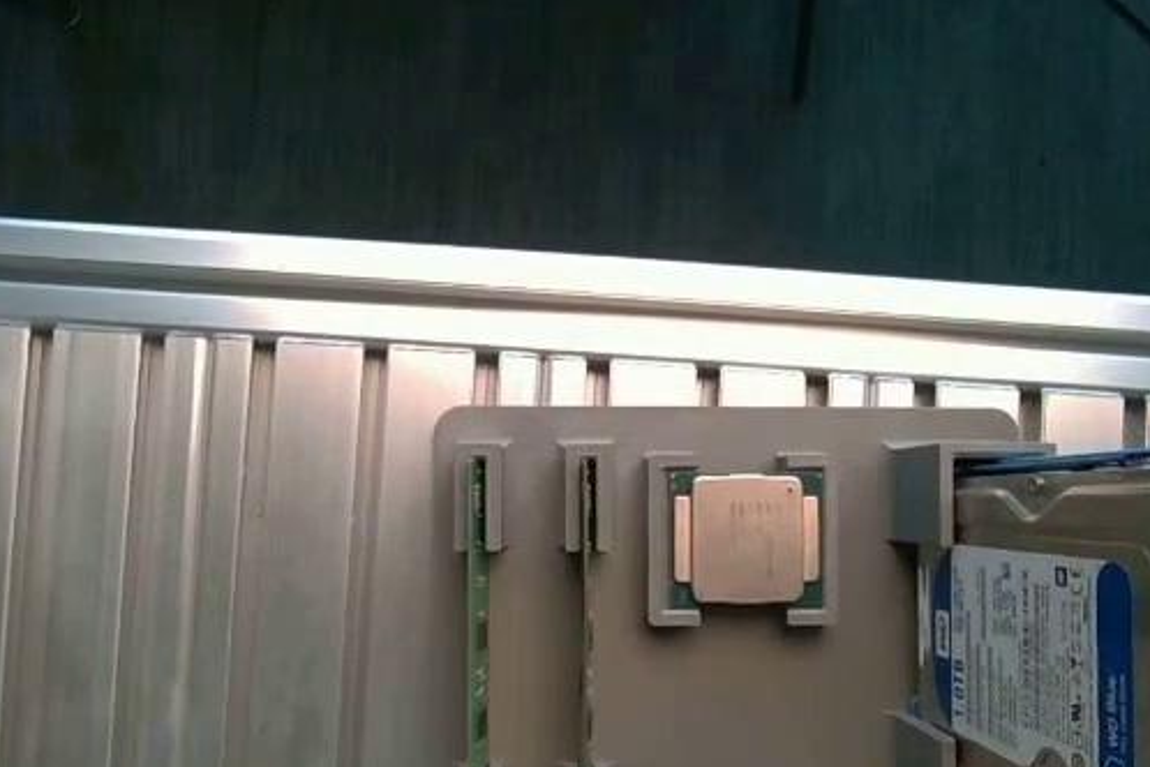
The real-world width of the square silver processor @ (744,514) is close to 3.8cm.
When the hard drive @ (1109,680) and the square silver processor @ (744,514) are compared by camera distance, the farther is the square silver processor.
